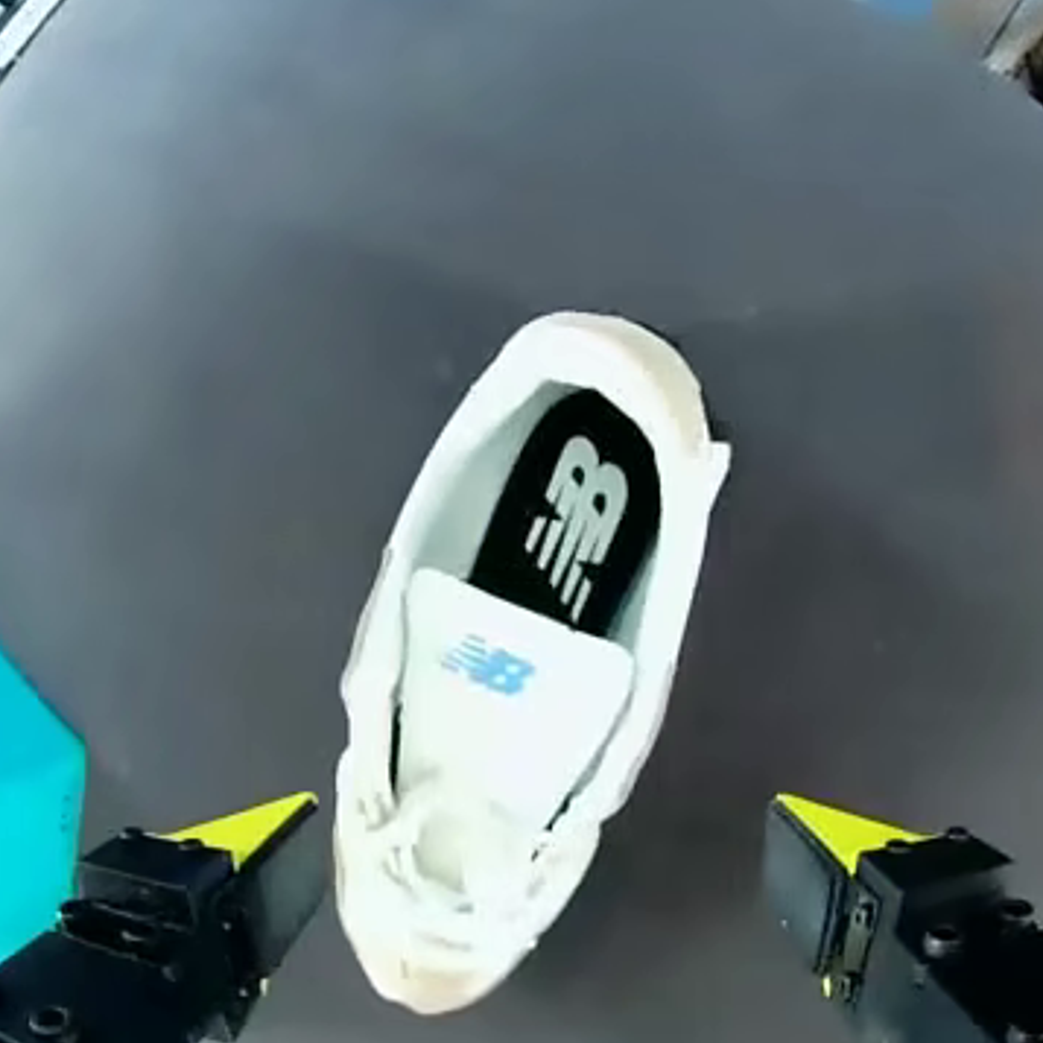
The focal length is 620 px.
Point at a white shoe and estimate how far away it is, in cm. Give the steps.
Pixel: (515, 647)
Opposite edges: (366, 609), (660, 716)
Size in pixels = √((660 − 366)² + (716 − 609)²) = 313 px
Actual size ≈ 9.0 cm
Depth = focal length × actual size ÷ size in pixels = 620 × 9.0 ÷ 313 = 17.8 cm
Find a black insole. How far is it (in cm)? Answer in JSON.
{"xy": [568, 541], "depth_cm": 21.4}
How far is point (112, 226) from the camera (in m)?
0.29
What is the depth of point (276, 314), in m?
0.28
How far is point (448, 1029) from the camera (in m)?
0.28
